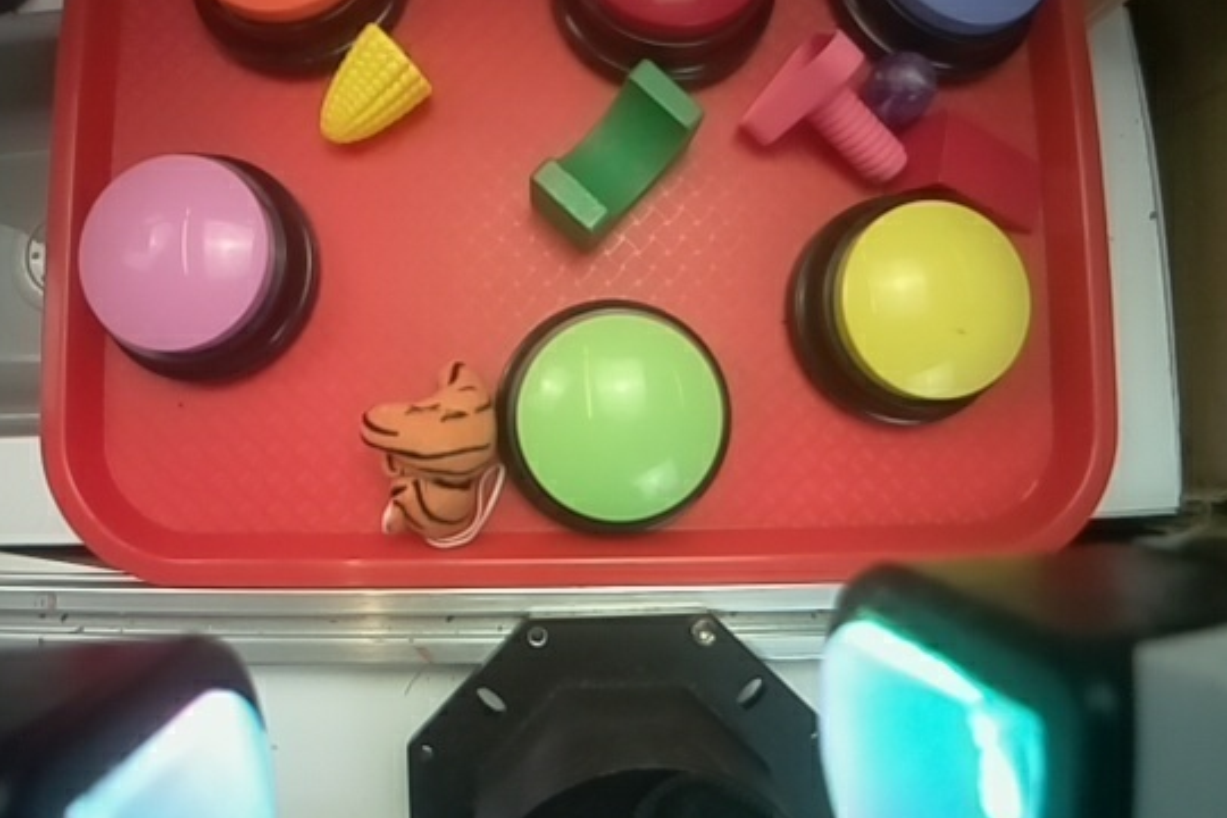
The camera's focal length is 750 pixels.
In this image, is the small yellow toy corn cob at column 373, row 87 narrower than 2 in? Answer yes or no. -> yes
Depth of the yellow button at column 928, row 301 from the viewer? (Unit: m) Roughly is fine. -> Roughly 0.26 m from the viewpoint.
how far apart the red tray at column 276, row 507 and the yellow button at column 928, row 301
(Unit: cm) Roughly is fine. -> Straight line: 25 cm.
